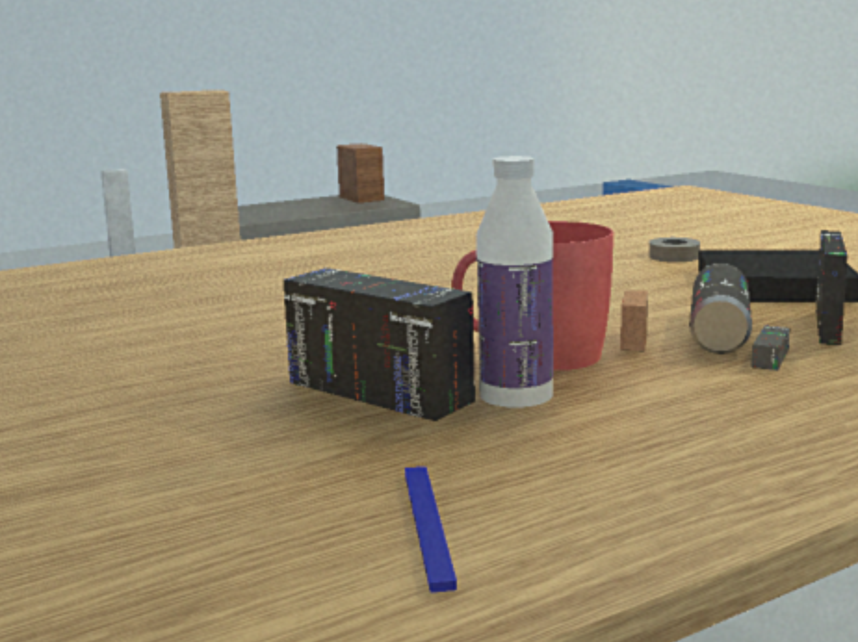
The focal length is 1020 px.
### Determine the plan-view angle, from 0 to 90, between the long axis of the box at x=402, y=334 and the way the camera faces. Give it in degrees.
50

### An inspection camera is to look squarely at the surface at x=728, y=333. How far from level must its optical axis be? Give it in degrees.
0

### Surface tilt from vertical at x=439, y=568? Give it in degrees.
89

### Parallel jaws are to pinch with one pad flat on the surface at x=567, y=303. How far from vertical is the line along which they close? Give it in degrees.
86

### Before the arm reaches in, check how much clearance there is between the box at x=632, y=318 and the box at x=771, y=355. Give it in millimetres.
94

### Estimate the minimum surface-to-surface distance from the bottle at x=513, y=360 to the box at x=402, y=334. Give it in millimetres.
8

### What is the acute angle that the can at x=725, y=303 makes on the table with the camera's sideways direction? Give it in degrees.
74

